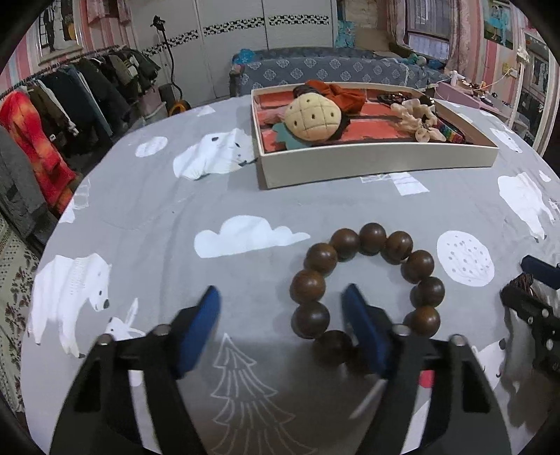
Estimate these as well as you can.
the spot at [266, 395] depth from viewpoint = 87 mm.
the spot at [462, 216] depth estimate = 145 mm.
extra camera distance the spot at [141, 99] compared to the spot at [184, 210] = 1594 mm.
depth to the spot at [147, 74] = 1472 mm.
